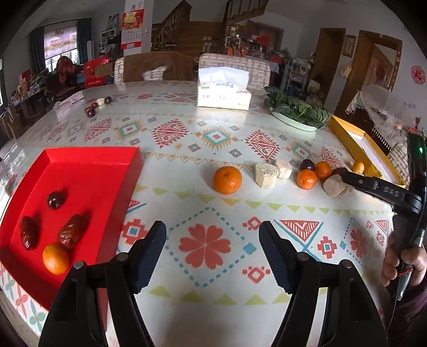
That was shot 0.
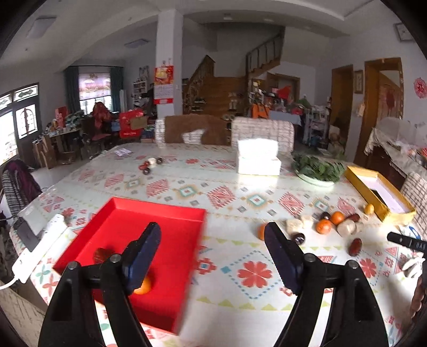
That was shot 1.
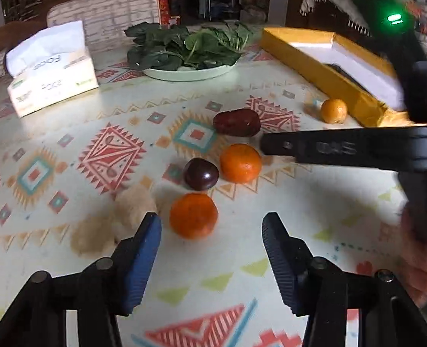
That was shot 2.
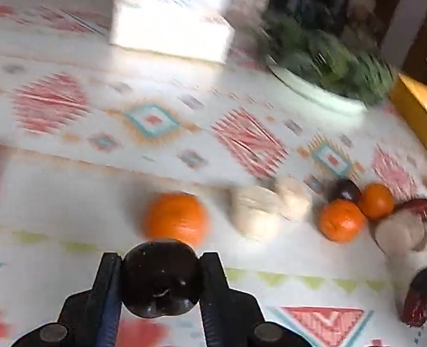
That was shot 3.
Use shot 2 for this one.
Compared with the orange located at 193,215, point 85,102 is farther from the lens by 13 centimeters.
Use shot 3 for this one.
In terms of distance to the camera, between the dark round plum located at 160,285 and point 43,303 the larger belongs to point 43,303.
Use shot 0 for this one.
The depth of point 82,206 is 17 centimeters.
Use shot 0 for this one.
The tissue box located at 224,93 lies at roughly 37 centimeters from the camera.
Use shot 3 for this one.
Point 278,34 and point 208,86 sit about 17 centimeters from each other.
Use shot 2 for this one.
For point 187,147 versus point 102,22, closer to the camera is point 187,147.
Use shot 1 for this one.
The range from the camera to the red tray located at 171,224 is 32 centimeters.
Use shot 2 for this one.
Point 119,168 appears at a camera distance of 21 centimeters.
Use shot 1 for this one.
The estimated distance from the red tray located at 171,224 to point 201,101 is 385 centimeters.
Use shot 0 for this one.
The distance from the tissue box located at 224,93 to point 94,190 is 36 centimeters.
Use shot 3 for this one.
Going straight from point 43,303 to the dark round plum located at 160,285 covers 10 centimeters.
